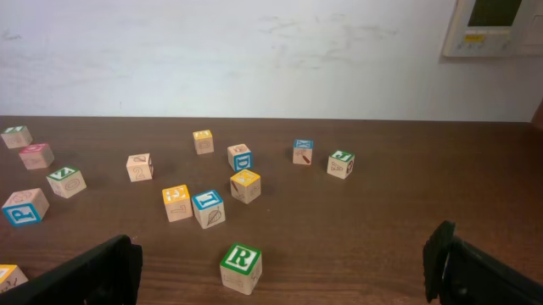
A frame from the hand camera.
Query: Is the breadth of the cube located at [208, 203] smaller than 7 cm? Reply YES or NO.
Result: YES.
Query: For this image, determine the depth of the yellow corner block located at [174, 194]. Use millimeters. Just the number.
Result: 342
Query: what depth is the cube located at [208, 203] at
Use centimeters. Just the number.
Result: 32.8
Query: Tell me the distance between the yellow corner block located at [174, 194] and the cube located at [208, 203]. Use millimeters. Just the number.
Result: 48
